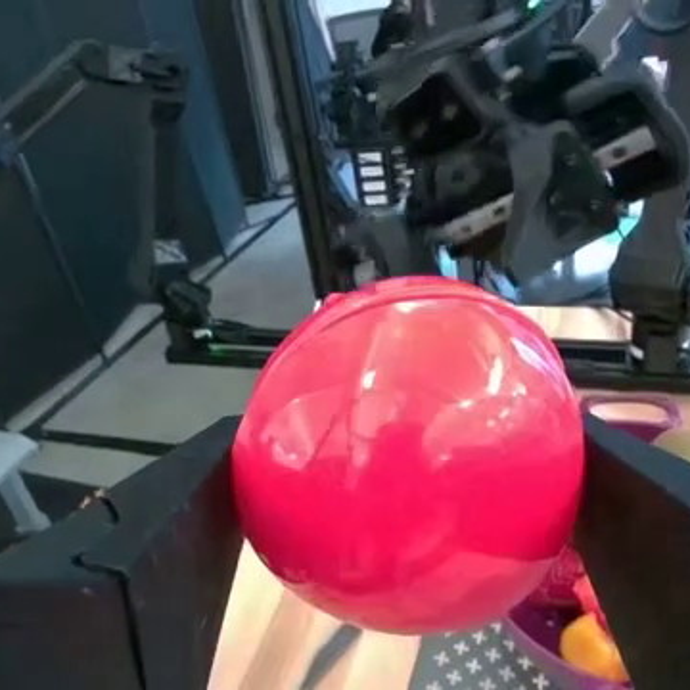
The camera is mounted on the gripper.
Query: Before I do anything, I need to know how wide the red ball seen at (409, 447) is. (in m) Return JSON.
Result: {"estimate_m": 0.050}
